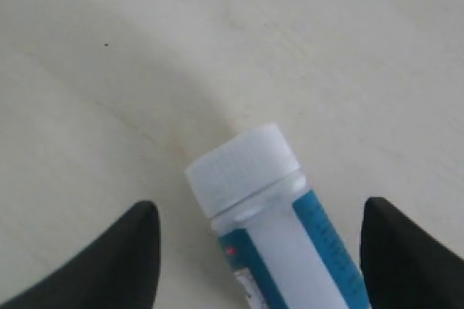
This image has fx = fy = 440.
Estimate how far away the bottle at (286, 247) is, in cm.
12.8
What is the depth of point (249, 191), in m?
0.128
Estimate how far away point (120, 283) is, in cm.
8.9
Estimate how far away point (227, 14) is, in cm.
19.0
